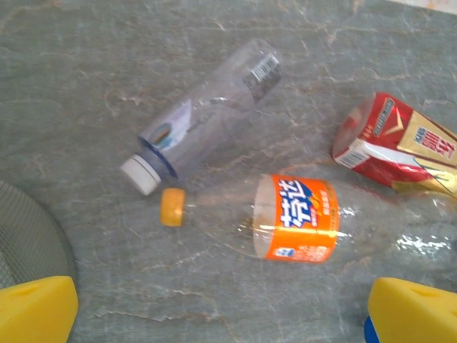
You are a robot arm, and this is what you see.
If the blue cap at 369,335 were pushed toward the right edge of the photo, would it get horizontally farther from the white cap at 141,175?
yes
If I tell the robot to shift its gripper rightward in the camera frame, will that help it reach the blue cap at 369,335?
yes
When handing tools across in bottom-to-top image order, which of the white cap at 141,175 or the blue cap at 369,335 passes over last?
the white cap
Is less or more of the white cap at 141,175 found on the photo's left half than on its right half?
more
